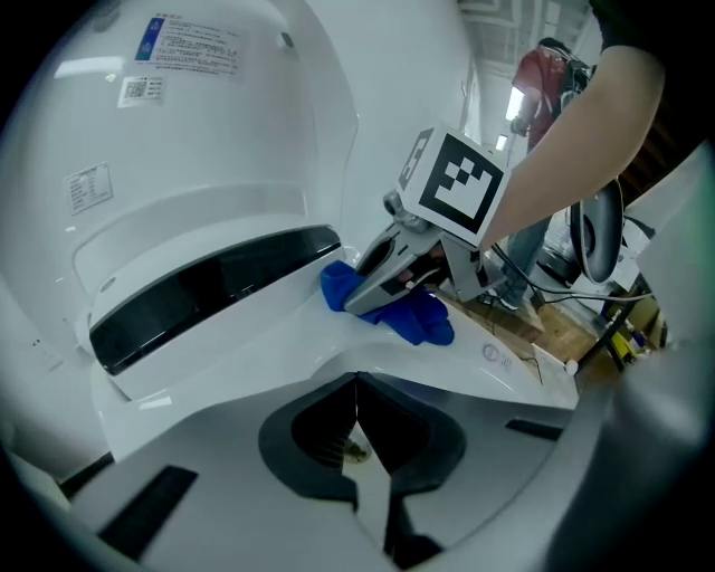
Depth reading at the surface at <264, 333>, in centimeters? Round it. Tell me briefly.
15 centimetres from the camera.

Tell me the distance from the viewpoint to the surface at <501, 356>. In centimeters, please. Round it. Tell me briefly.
Estimated at 18 centimetres.

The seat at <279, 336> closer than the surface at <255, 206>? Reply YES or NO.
YES

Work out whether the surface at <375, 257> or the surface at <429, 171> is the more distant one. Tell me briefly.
The surface at <375, 257>, by depth.

